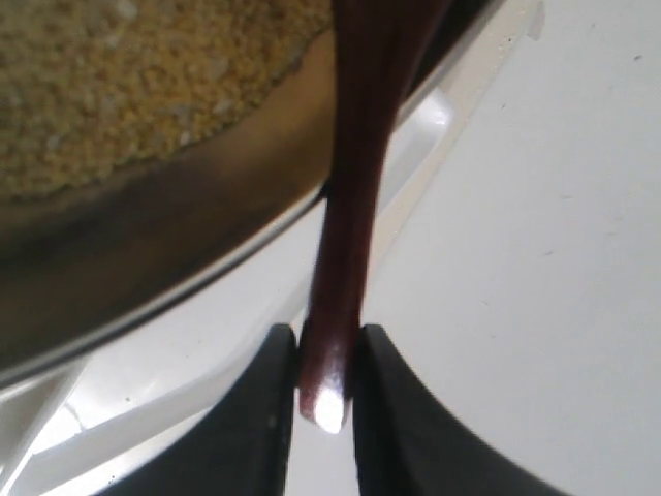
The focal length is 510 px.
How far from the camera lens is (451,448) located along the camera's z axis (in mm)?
71

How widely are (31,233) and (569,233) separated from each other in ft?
1.177

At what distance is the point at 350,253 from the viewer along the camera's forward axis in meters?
0.103

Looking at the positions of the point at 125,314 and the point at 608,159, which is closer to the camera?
the point at 125,314

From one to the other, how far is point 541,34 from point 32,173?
0.329 metres

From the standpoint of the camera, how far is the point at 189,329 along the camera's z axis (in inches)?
10.17

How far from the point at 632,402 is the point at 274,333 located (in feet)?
1.201

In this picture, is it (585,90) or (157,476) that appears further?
(585,90)

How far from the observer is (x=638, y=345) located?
1.164 feet

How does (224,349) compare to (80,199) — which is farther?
(224,349)

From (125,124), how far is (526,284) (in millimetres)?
380

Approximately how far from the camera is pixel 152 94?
75mm

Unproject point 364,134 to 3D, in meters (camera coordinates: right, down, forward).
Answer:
(0.007, -0.017, 0.093)

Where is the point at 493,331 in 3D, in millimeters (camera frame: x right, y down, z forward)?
(142, 90, 441)

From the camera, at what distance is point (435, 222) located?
442mm

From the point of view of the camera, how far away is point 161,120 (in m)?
0.078

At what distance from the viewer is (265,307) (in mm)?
327

